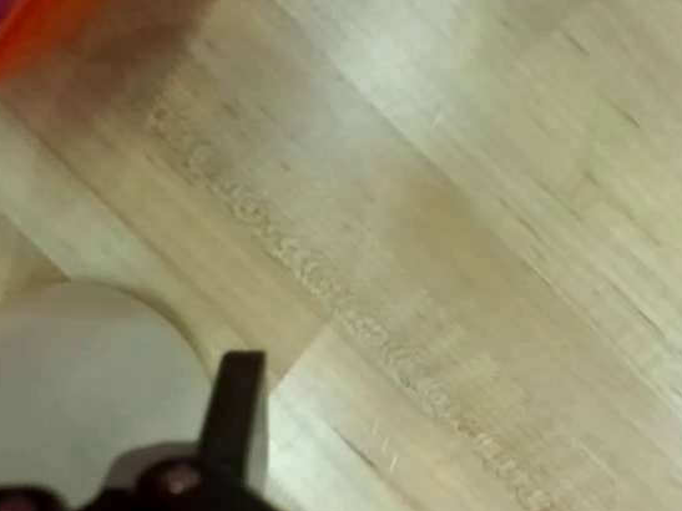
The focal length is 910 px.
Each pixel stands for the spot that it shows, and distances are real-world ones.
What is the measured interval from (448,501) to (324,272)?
80 millimetres

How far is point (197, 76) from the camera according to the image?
261 millimetres

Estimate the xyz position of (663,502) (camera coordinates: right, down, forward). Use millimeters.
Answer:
(94, 72, 262)

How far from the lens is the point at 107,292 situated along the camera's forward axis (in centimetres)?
27.4

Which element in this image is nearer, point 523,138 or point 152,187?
point 523,138

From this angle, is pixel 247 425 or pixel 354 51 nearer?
pixel 247 425

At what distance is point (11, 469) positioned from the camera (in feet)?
0.586

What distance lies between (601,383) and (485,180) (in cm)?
6.7

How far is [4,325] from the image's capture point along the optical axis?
0.752 feet

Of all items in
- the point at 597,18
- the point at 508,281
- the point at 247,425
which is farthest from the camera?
the point at 508,281

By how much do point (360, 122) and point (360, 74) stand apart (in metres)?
0.013

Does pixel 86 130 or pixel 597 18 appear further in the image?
pixel 86 130

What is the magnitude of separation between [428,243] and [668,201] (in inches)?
2.57

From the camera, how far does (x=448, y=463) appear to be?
0.274 meters

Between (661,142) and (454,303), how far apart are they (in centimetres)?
7.1

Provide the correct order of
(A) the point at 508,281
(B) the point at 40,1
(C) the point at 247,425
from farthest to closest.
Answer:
(A) the point at 508,281
(B) the point at 40,1
(C) the point at 247,425

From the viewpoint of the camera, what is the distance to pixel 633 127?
0.783 ft

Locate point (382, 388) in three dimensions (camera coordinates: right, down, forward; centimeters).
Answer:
(1.2, 4.0, 27.3)

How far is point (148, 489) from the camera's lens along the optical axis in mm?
110

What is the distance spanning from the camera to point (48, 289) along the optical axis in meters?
0.273

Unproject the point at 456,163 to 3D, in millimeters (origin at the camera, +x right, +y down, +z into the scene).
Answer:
(32, -25, 251)

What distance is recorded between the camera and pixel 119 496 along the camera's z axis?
117 millimetres
